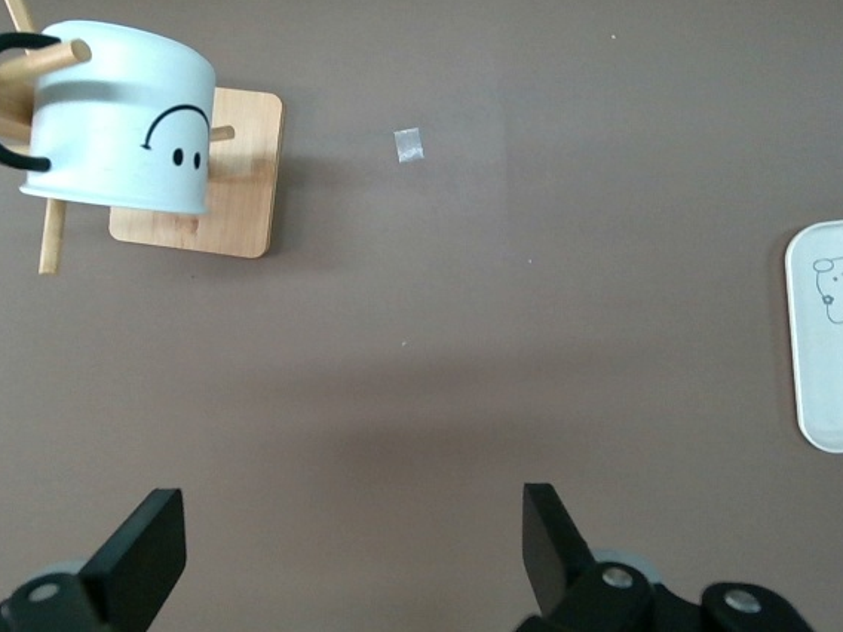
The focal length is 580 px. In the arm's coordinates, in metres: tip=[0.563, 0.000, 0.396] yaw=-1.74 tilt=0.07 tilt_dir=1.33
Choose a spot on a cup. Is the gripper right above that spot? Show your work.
Cup: at (119, 119)
Going straight down, the gripper lands at: (414, 311)
Error right in the image: about -0.124 m
Error up in the image: about 0.132 m
Image right, in the arm's axes = (cos(yaw), sin(yaw)) = (cos(-1.74), sin(-1.74)) = (-0.168, -0.986)
Image up, in the arm's axes = (-sin(yaw), cos(yaw)) = (0.986, -0.168)
Move = error right * image right + error up * image up = -0.124 * (-0.168, -0.986) + 0.132 * (0.986, -0.168) = (0.151, 0.100) m
Target = tip + move = (0.563, 0.000) + (0.151, 0.100) = (0.714, 0.100) m
Length of the move = sqrt(0.151^2 + 0.100^2) = 0.181 m
Lined up (within 0.02 m)? 0.181 >= 0.02, so no
